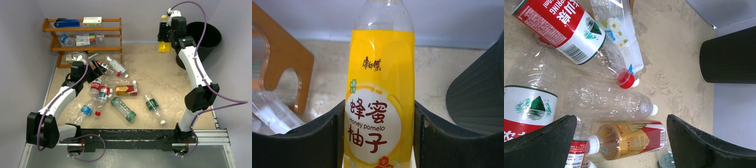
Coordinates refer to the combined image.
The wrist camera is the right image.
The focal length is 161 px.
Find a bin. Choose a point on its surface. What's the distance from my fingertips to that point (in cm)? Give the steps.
Where the fingertips would meet: at (620, 117), depth: about 14.8 cm
Bin: at (744, 56), depth: about 53.0 cm
Forward = object depth - fingertip depth = 53.0 - 14.8 = 38.2 cm
Right of the fingertips: about 39.5 cm
Down from the fingertips: about -14.1 cm
Distance = sqrt(forward^2 + right^2 + down^2) = sqrt(38.2^2 + 39.5^2 + (-14.1)^2) = 56.7 cm
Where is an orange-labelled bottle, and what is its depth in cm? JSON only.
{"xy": [632, 139], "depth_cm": 29.3}
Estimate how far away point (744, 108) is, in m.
0.69
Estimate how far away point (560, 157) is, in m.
0.11
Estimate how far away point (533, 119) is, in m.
0.18
